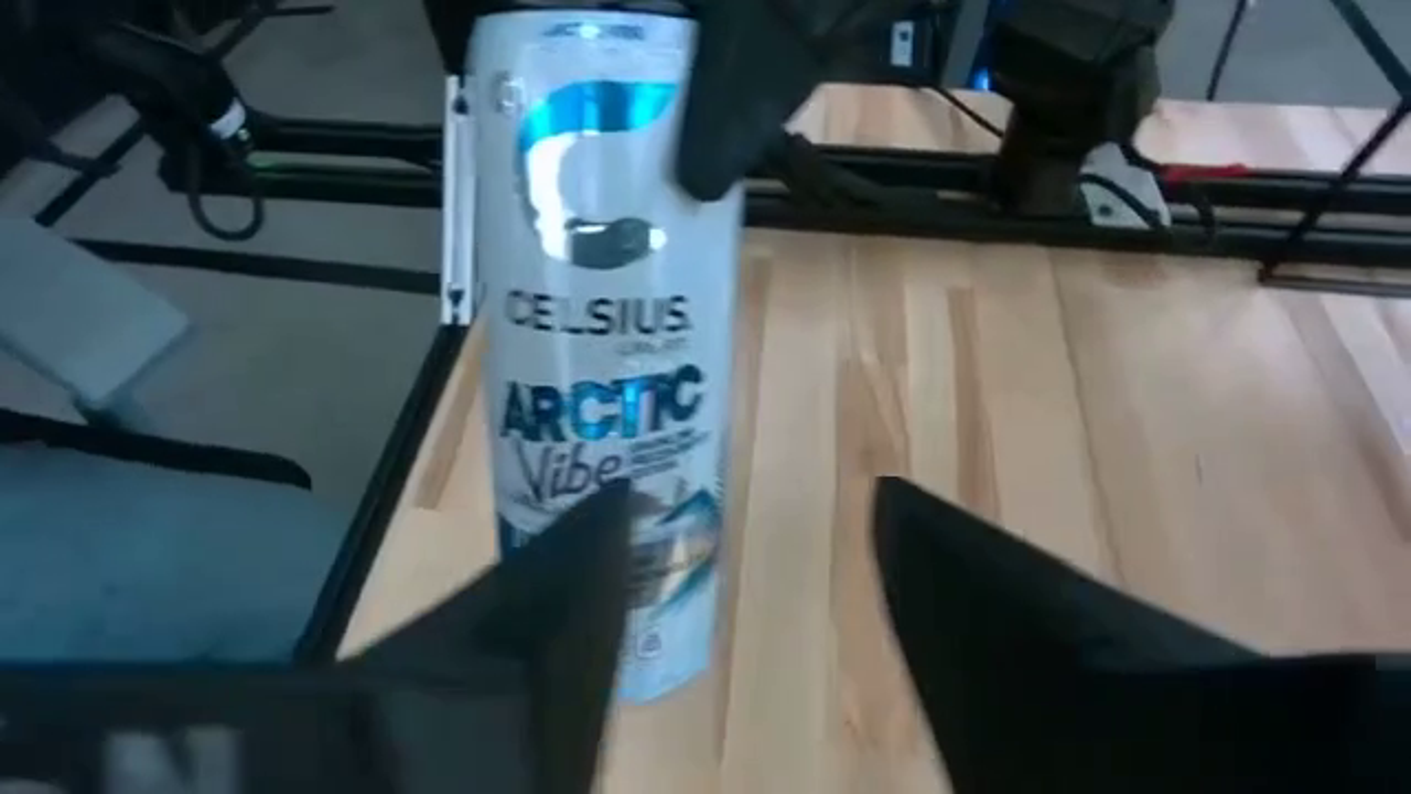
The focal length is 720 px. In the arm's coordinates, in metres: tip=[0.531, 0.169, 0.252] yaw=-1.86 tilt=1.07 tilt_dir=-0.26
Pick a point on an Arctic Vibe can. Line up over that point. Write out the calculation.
Arctic Vibe can: at (605, 252)
Spot straight below the gripper: below the picture
Gap right in the picture ≈ -0.028 m
Gap up in the picture ≈ 0.053 m
Picture right, in the arm's axes = (cos(yaw), sin(yaw)) = (cos(-1.86), sin(-1.86)) = (-0.285, -0.958)
Picture up, in the arm's axes = (-sin(yaw), cos(yaw)) = (0.958, -0.285)
Move = gap right × picture right + gap up × picture up = -0.028 × (-0.285, -0.958) + 0.053 × (0.958, -0.285) = (0.059, 0.012) m
Target = tip + move = (0.531, 0.169) + (0.059, 0.012) = (0.590, 0.181) m
Length of the move = √(0.059² + 0.012²) = 0.060 m
Lined up already (within 0.02 m)? 0.060 ≥ 0.02, so no
